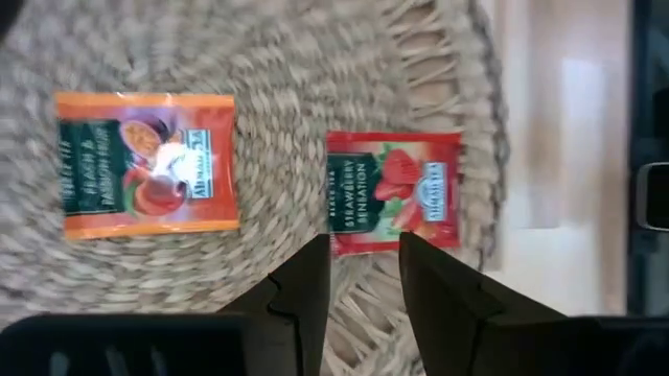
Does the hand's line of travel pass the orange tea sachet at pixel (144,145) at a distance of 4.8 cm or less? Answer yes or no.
no

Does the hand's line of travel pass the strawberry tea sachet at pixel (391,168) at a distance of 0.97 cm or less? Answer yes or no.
no

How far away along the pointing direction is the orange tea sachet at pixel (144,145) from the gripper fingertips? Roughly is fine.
About 6 cm.

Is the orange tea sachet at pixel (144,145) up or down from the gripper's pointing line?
The gripper should go up.

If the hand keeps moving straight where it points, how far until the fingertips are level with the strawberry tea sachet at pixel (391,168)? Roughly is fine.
Something like 8 cm.

